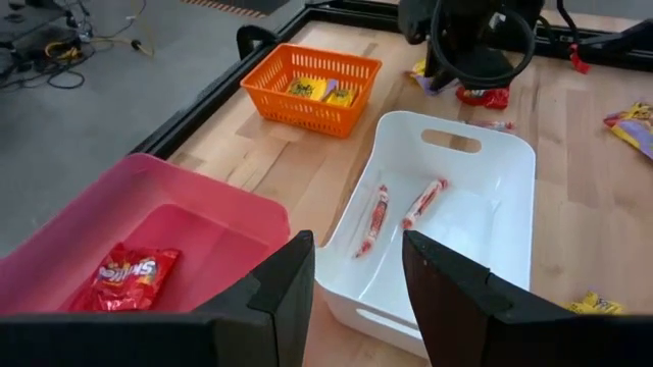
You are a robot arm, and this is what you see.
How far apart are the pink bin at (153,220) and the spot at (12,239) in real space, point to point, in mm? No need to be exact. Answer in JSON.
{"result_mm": 1547}

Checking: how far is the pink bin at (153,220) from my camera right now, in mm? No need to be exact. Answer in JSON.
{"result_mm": 349}

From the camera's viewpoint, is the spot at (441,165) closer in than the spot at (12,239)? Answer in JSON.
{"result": true}

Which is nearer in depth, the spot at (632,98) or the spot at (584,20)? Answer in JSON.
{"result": "spot at (632,98)"}

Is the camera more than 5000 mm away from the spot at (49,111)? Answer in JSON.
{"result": false}

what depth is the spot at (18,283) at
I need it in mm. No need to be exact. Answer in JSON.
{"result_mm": 267}

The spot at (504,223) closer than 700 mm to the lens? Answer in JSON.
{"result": true}

